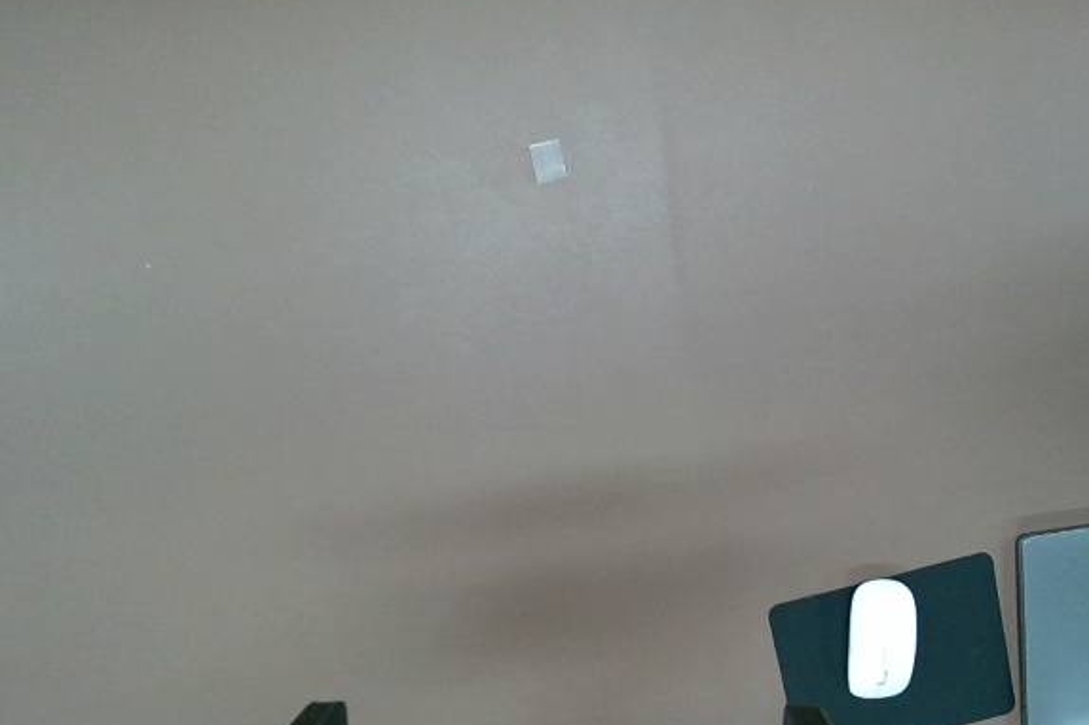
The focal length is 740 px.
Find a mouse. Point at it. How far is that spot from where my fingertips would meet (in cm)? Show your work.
Where the fingertips would meet: at (566, 721), depth ≈ 16.4 cm
Mouse: at (883, 625), depth ≈ 64.7 cm
Ahead = object depth - fingertip depth = 64.7 - 16.4 = 48.3 cm
Right of the fingertips ≈ 24.9 cm
Down from the fingertips ≈ 9.9 cm
Straight-line distance = √(ahead² + right² + down²) = √(48.3² + 24.9² + 9.9²) = 55.2 cm
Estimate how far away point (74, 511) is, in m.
0.613
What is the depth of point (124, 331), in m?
0.589
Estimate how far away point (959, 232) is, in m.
0.600
